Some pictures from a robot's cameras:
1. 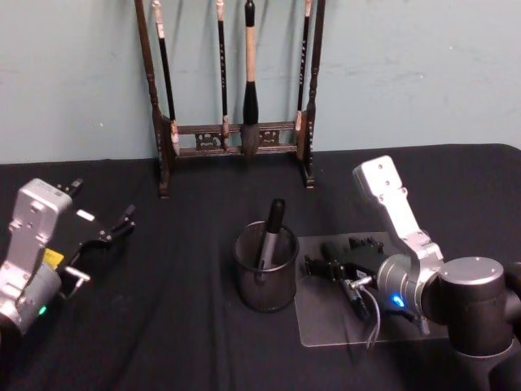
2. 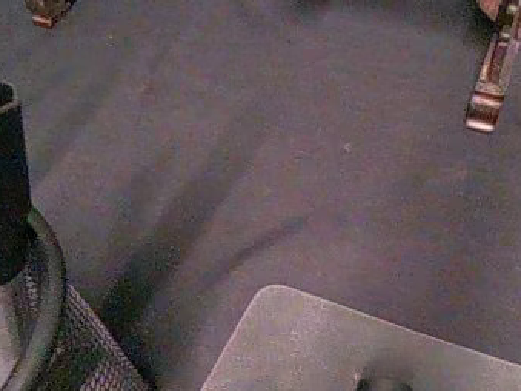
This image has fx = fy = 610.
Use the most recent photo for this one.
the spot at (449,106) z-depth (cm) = 29.3
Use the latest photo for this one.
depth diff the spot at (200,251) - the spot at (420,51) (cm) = -6.6
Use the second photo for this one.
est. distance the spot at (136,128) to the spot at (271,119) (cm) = 6.7
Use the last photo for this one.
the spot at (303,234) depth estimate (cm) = 25.5
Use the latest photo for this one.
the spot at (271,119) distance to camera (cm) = 30.2
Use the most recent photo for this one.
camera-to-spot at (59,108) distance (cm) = 32.4
